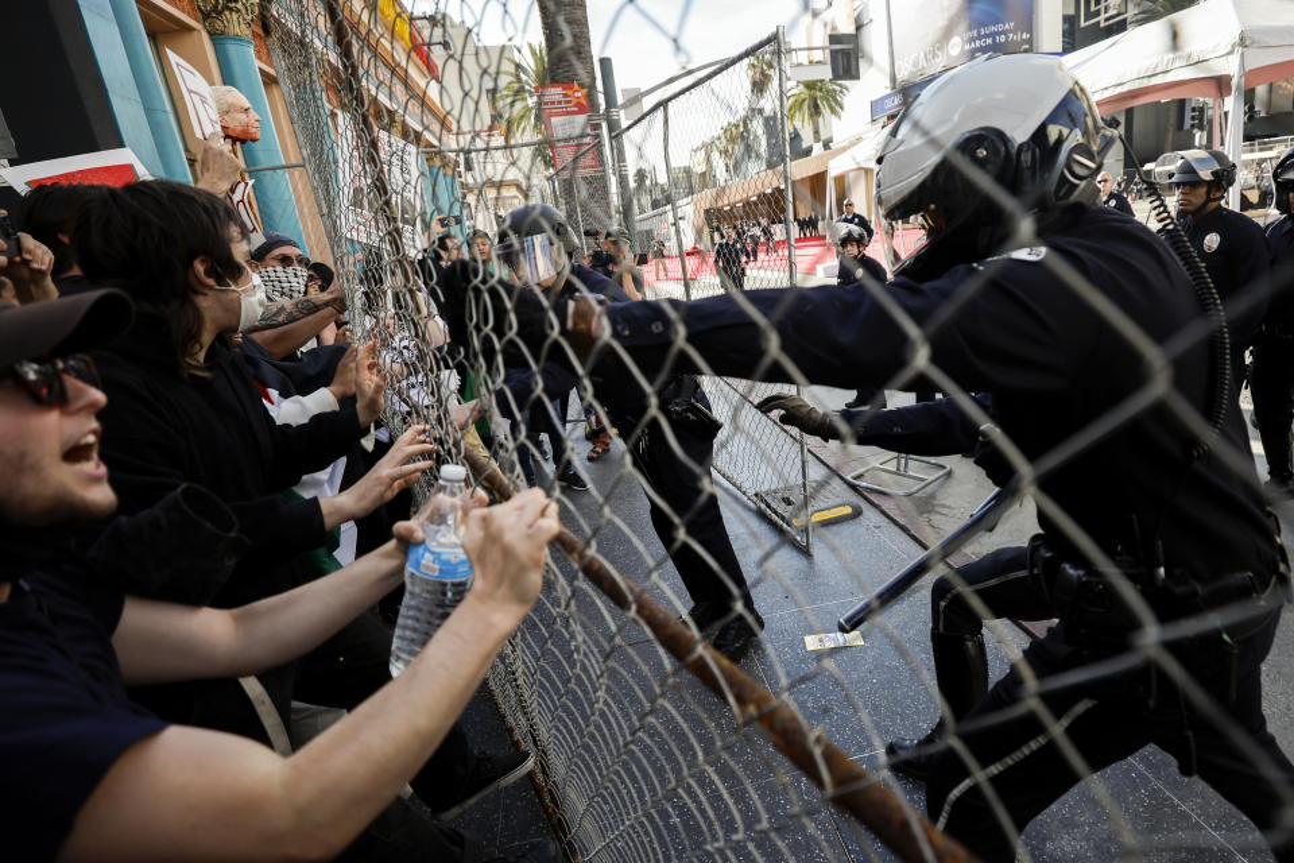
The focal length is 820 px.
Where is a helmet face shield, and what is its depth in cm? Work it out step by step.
Pixel: (1194, 167)
Opposite edges: (1155, 166), (1235, 170)
Apparent size = √((1235 - 1155)² + (170 - 166)²) = 80 px
Actual size ≈ 22.2 cm
Depth = focal length · actual size / apparent size = 820 · 22.2 / 80 = 227.6 cm
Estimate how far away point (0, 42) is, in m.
2.401
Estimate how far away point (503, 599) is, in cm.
65.6
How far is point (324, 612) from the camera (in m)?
0.897
